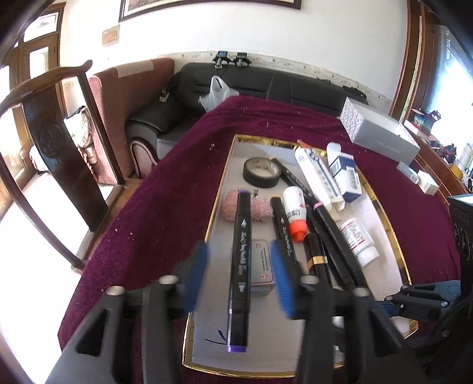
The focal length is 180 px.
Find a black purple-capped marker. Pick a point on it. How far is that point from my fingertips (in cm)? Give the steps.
Where the fingertips would meet: at (236, 247), depth ≈ 13.1 cm
Black purple-capped marker: at (240, 265), depth ≈ 12.2 cm
Ahead = object depth - fingertip depth = 12.2 - 13.1 = -0.9 cm
Right of the fingertips ≈ 0.3 cm
Down from the fingertips ≈ 1.2 cm
Total distance = √(ahead² + right² + down²) = √((-0.9)² + 0.3² + 1.2²) = 1.5 cm
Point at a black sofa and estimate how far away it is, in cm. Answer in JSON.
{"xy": [266, 86], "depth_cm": 124.1}
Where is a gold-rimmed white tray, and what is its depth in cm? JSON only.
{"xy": [221, 190], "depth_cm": 20.5}
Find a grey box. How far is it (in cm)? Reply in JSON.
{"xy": [378, 134], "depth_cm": 40.4}
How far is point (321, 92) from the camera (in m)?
1.22
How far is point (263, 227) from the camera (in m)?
0.21
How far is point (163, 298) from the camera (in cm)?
6.5
